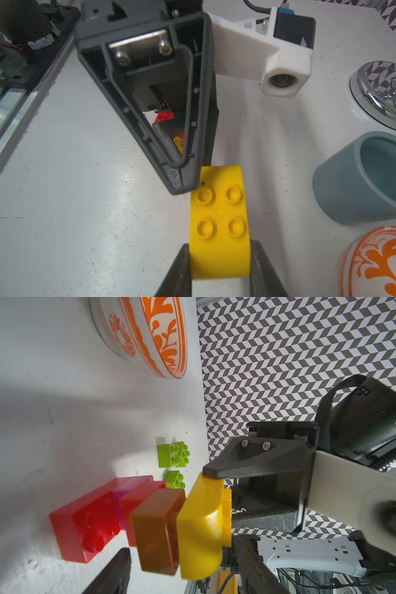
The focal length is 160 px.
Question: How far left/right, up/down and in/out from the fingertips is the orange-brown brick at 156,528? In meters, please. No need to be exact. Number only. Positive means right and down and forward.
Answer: (-0.01, -0.02, +0.00)

